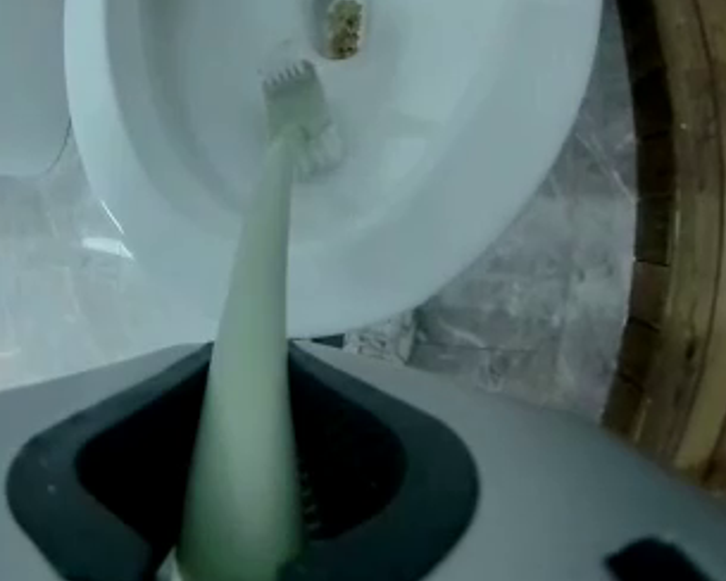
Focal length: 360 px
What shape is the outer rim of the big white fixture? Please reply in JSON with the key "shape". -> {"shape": "oval"}
Measure the point at (x=55, y=136) to the toilet brush at (x=255, y=284), straight line. Answer in mm. No need to be exact. Reply in plain English. -> Measured in 3D, the distance from the point at (x=55, y=136) to the toilet brush at (x=255, y=284) is 847 millimeters.
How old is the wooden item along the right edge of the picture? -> The photo can't show how old the wooden item is.
what is distance of the toilet brush at (x=255, y=284) to the camera
Answer in mm. No need to be exact. Reply in plain English. -> The camera sees the toilet brush at (x=255, y=284) at a depth of 105 millimeters.
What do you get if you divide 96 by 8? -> Dividing 96 by 8 gives 12.
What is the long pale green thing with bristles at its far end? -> It looks like a brush for cleaning toilets.
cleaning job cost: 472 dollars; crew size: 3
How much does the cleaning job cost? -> The cleaning job costs 472 dollars.
